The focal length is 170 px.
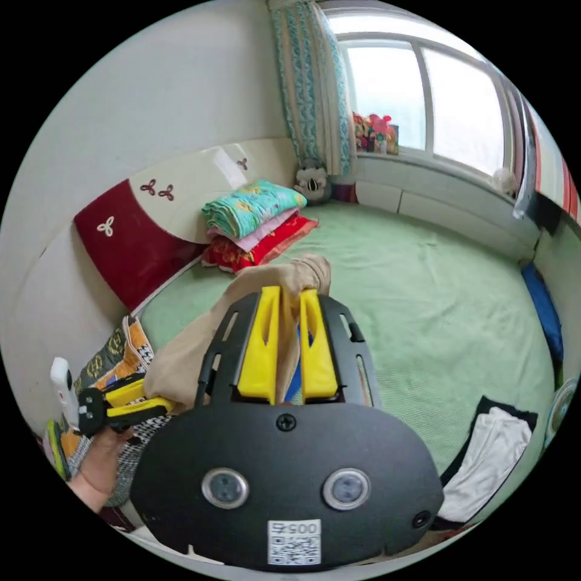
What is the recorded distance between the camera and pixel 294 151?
3.886 ft

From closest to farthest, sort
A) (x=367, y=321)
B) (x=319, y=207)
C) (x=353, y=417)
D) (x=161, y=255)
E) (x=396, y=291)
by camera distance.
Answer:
(x=353, y=417) < (x=367, y=321) < (x=396, y=291) < (x=161, y=255) < (x=319, y=207)

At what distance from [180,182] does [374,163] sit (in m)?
1.338

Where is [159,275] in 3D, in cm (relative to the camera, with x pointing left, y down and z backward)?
(68.4, -9.3, -70.8)

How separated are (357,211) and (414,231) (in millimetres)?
460

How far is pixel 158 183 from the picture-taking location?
1.832ft

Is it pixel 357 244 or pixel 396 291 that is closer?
pixel 396 291

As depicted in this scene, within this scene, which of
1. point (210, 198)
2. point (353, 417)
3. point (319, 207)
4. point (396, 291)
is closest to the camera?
point (353, 417)

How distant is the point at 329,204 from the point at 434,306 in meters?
1.151

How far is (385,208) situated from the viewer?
1.166m

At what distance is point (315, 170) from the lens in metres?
1.148

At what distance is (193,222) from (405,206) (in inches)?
58.23

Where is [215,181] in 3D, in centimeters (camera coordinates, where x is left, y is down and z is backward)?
(44.3, -63.9, -79.2)

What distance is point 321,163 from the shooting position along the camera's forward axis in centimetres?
114.8

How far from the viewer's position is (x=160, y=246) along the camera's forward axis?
2.189 feet

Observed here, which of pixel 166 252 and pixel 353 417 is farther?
pixel 166 252

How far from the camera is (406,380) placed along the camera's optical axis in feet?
1.201

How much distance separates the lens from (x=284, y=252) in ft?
2.890

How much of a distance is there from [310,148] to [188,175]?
3.368 feet

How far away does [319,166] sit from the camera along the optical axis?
3.784 ft

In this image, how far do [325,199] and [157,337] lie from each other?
1.468 metres

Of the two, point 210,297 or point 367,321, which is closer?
point 367,321

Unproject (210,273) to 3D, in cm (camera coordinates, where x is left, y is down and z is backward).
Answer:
(42.5, -10.1, -81.7)
